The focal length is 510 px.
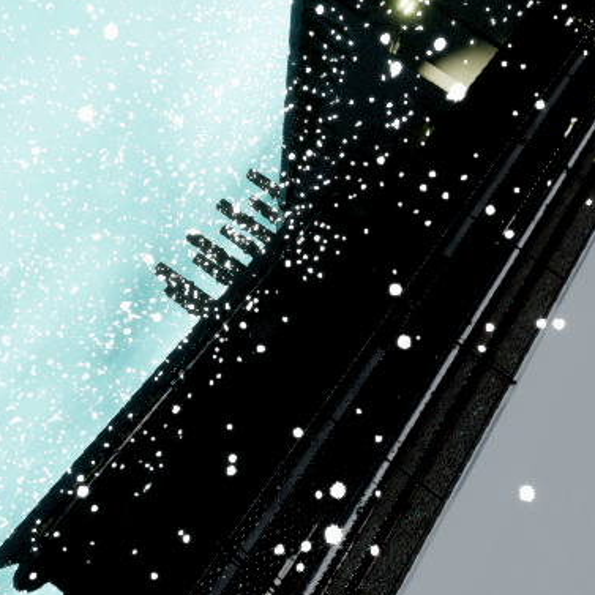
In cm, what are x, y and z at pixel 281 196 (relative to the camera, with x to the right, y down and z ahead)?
(-115, -898, 4518)

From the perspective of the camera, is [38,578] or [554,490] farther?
[38,578]

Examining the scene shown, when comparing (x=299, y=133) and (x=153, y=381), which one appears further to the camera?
(x=299, y=133)

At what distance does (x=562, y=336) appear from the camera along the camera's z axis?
6.73 metres

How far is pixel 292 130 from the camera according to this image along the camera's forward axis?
120ft

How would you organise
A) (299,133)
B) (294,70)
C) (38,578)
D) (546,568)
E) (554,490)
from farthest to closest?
(299,133) > (294,70) > (38,578) > (554,490) > (546,568)

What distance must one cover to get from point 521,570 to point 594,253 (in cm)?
551

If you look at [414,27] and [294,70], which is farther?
[294,70]

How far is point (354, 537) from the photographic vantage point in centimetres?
950

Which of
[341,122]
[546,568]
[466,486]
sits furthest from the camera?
[341,122]

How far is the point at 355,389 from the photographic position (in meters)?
12.5

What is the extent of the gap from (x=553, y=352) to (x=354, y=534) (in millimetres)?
5305

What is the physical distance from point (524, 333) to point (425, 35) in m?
25.0

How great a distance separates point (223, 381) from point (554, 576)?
2690 centimetres

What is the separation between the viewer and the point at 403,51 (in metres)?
26.5

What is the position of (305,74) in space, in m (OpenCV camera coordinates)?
(0.68, -14.28, 32.54)

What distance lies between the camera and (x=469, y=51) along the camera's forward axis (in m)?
27.6

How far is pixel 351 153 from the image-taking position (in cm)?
3539

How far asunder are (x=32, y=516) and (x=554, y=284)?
27.5 meters

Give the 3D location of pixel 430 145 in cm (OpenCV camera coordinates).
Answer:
(417, -470, 1530)

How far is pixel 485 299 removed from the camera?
43.8 feet

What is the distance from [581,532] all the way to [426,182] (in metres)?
12.2

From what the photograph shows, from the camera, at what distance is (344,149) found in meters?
36.0
